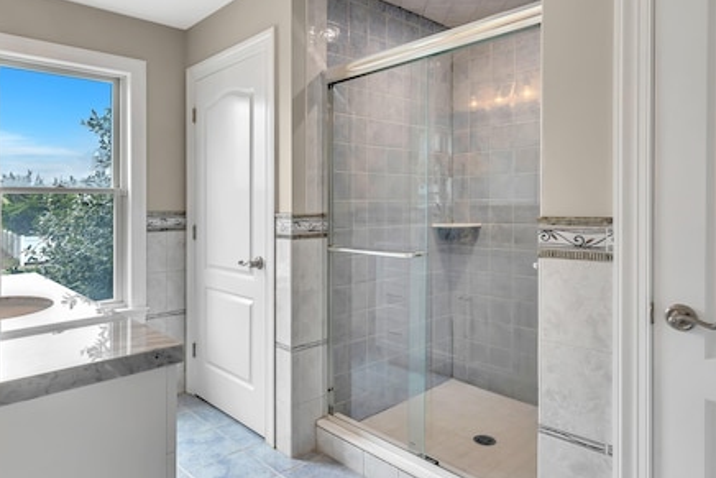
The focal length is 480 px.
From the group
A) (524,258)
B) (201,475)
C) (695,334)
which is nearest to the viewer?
(695,334)

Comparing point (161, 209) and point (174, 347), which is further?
point (161, 209)

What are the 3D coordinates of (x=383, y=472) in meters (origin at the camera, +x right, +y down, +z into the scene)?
(0.10, 1.01, 2.22)

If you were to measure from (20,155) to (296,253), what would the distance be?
65.0 inches

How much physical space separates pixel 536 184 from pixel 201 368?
2.33m

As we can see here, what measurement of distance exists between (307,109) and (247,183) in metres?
0.56

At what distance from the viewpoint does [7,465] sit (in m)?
0.88

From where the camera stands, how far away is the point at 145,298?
9.65 ft

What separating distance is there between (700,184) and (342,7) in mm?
1934

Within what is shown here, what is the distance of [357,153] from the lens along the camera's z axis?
8.30ft

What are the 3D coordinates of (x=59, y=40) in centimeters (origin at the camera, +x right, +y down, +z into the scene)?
(-168, -112, 250)

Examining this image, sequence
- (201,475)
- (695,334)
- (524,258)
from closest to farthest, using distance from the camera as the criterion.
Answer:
(695,334) → (201,475) → (524,258)

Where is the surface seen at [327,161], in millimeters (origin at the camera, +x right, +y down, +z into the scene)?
(-166, -410, 2478)

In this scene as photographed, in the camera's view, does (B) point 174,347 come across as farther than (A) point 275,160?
No

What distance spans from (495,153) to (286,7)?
1.56 m

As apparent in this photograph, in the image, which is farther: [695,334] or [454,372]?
[454,372]

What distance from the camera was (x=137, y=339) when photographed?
3.62ft

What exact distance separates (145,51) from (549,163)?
255 cm

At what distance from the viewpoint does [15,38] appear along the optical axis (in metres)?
2.34

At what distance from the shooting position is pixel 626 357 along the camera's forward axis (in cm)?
137

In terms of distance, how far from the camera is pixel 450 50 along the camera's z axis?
1.96 m

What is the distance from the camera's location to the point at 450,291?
9.70 feet

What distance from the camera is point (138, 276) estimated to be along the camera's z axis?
291cm
